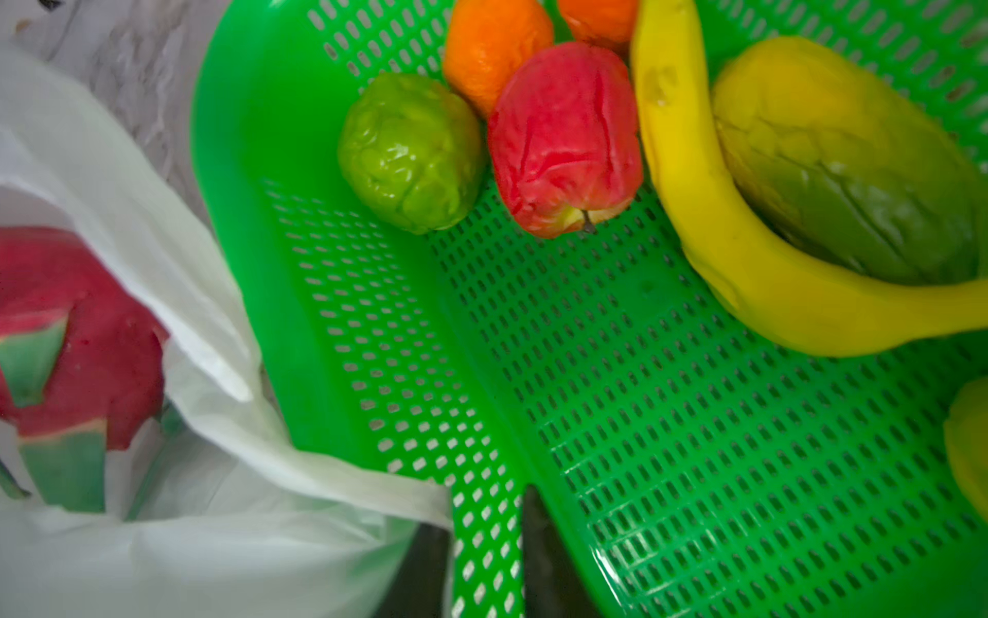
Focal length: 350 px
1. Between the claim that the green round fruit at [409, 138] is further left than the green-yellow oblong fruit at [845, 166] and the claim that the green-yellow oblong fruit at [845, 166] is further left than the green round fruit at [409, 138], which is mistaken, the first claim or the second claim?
the second claim
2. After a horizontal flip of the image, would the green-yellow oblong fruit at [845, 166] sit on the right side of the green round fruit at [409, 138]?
no
